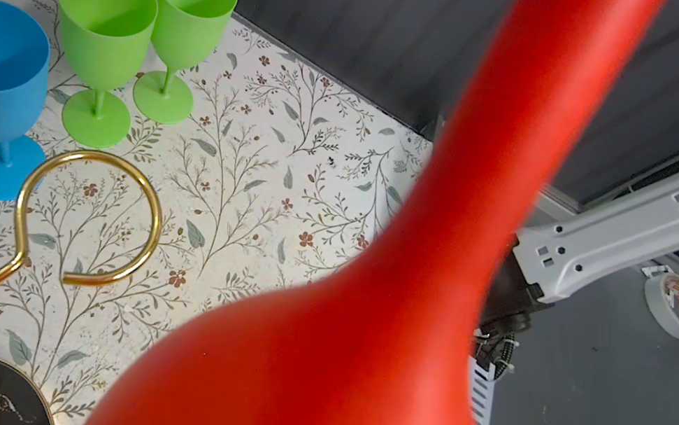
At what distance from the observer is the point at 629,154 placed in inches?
30.74

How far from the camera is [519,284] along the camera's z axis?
48.2 cm

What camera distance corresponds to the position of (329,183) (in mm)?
618

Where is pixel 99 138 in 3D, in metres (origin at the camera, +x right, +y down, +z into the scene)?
(-0.266, -0.076, 0.475)

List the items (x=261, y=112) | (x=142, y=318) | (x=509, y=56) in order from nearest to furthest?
1. (x=509, y=56)
2. (x=142, y=318)
3. (x=261, y=112)

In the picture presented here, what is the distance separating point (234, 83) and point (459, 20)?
31.2cm

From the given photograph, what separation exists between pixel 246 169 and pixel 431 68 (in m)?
0.336

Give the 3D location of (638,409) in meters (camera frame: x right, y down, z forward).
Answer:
(0.372, 0.236, 0.724)

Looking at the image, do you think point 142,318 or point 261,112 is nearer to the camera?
point 142,318

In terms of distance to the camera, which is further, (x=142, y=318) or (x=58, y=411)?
(x=142, y=318)

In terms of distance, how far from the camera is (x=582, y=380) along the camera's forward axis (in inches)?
27.44

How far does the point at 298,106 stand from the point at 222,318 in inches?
23.77

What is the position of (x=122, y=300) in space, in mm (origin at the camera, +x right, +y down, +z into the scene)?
(-210, 81, 427)

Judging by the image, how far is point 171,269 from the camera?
465 mm

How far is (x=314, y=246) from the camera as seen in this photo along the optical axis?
1.860 ft

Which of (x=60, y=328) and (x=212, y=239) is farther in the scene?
(x=212, y=239)

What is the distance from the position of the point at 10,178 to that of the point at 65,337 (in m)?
0.160

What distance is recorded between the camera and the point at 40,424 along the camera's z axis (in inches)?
13.36

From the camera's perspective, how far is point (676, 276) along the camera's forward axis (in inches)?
34.69

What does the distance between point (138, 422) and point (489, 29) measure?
69.7cm

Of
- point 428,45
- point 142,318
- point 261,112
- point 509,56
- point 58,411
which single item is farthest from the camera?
point 428,45

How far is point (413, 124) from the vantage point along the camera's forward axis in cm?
82.0

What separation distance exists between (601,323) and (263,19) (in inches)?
25.31
